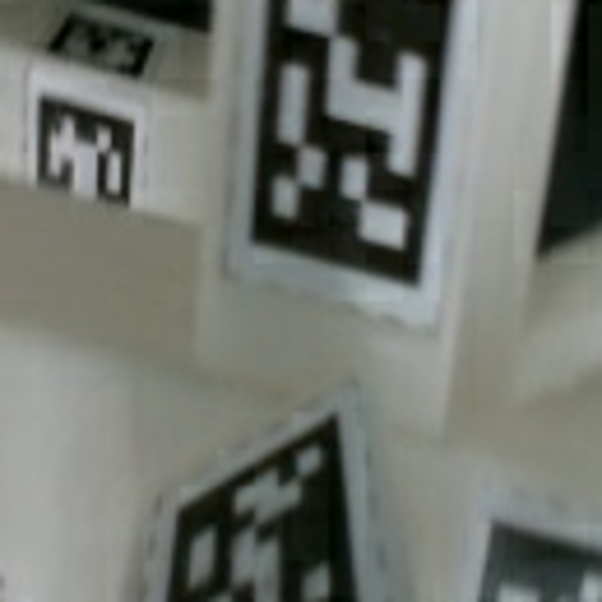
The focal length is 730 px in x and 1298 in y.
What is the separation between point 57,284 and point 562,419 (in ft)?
0.216

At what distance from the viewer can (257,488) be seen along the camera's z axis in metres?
0.081

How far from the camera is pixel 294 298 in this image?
0.085 m

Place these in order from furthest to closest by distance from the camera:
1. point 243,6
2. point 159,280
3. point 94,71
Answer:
point 94,71 > point 159,280 > point 243,6

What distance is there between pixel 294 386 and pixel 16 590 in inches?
1.57

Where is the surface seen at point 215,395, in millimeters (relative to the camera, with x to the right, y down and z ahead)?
(-10, 6, 88)

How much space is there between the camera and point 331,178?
0.082 meters

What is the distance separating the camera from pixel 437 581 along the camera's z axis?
0.304ft

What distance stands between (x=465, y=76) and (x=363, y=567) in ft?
0.105

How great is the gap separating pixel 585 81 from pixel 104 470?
13.2 cm

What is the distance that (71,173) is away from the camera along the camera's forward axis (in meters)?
0.153

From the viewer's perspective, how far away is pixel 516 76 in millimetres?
88

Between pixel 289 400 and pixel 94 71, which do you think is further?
pixel 94 71

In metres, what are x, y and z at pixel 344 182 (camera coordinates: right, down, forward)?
(0.005, -0.007, 0.082)

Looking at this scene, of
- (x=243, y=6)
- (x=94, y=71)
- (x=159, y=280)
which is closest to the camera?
(x=243, y=6)

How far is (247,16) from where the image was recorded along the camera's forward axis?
78mm

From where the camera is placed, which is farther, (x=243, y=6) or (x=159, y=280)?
(x=159, y=280)

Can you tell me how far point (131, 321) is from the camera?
92 mm

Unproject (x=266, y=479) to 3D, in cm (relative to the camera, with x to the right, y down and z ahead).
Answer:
(-0.4, 1.1, 8.1)

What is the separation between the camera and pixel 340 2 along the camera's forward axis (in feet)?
0.255

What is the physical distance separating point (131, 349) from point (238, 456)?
1.5cm

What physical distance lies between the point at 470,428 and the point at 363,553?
0.028 meters
